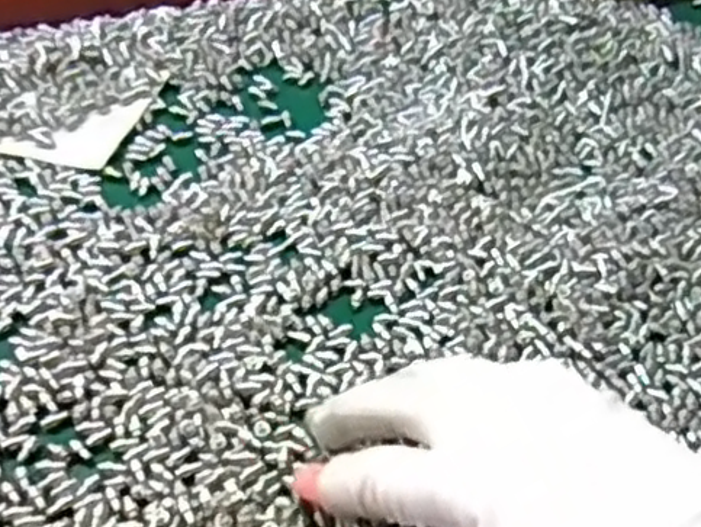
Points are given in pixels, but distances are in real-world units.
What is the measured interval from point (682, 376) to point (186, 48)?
1.007 ft

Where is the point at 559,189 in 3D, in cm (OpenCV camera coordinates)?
(10.0, -3.5, 42.8)

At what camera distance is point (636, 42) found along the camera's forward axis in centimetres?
49.4

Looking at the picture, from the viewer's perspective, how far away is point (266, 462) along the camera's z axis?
0.321 metres

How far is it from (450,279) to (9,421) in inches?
7.02

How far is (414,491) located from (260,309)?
0.129 m

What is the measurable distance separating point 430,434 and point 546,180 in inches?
7.46

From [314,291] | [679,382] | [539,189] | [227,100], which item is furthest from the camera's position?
[227,100]

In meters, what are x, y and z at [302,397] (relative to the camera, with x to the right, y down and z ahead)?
(-0.017, 0.050, 0.344)

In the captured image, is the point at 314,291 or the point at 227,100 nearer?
the point at 314,291

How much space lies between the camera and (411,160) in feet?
1.414

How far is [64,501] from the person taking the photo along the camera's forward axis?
315 mm

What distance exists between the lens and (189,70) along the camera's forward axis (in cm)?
48.9

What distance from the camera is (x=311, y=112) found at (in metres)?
0.470

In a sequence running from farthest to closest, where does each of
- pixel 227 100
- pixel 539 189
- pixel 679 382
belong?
pixel 227 100, pixel 539 189, pixel 679 382

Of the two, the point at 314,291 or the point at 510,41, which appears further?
the point at 510,41

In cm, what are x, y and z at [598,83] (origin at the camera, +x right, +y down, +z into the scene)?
(13.1, -9.5, 47.4)

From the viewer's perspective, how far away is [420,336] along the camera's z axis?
0.365 metres

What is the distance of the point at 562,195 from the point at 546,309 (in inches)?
3.02

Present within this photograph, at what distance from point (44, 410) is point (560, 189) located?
24.5cm

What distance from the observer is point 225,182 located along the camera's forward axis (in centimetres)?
42.8

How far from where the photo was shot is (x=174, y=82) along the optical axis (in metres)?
0.484

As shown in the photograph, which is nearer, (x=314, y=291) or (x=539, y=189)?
(x=314, y=291)
